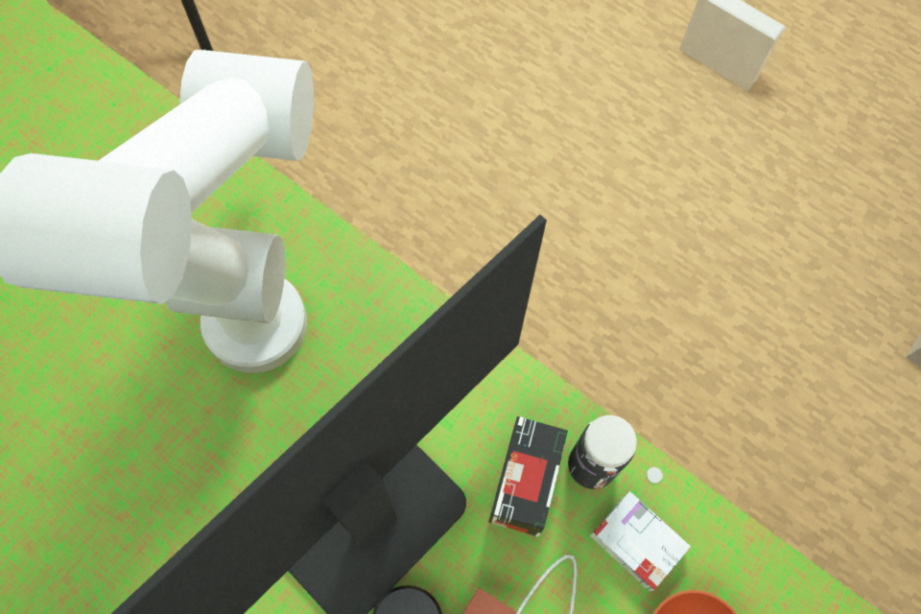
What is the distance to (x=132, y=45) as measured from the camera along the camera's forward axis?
224.1 cm

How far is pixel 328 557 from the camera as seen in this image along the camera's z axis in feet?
3.523

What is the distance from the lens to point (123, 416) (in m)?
1.146

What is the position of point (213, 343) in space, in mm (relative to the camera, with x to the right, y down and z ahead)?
(-324, 48, 1147)

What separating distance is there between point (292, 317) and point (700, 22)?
4.751ft

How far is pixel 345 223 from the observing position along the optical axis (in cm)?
125.4

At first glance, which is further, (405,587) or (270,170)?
(270,170)

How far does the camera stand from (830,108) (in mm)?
2198

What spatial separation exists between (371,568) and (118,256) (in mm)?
580

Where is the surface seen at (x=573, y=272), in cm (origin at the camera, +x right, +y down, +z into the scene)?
(26.0, -7.9, 202.3)

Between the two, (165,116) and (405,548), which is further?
(405,548)

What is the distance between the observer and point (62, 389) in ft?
3.799

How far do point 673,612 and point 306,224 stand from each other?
70.9cm

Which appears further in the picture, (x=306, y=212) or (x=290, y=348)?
(x=306, y=212)

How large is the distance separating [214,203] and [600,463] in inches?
26.20

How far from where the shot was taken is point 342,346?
3.888ft

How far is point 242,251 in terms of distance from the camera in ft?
3.175

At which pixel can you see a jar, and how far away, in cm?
(602, 452), 99.1 cm
